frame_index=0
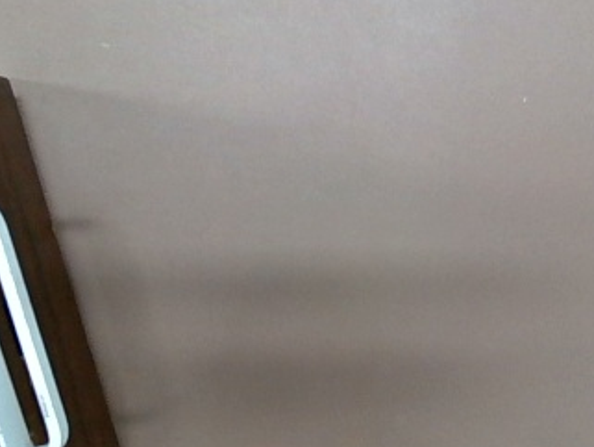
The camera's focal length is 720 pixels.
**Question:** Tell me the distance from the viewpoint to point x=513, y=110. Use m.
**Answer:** approx. 0.569 m

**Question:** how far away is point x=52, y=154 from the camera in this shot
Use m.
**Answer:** approx. 0.592 m

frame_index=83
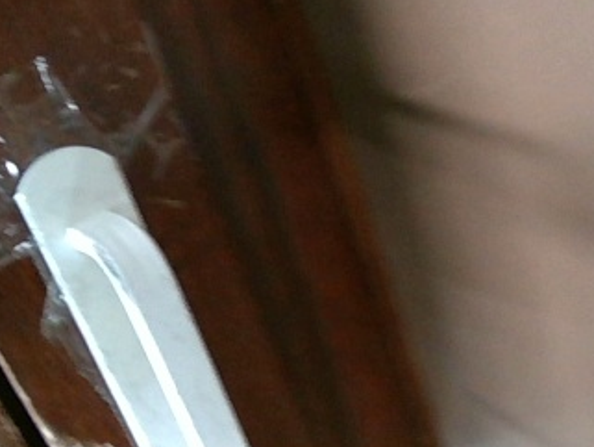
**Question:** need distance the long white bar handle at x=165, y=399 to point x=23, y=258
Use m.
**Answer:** approx. 0.084 m

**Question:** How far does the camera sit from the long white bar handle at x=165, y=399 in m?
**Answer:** approx. 0.258 m

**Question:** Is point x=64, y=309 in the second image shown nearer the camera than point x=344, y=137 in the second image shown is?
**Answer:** yep

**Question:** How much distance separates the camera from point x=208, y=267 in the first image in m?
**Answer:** approx. 0.604 m

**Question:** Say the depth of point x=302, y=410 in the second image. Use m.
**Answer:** approx. 0.382 m

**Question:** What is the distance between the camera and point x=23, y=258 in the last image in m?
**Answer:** approx. 0.289 m

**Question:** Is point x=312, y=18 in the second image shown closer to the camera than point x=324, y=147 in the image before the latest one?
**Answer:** yep

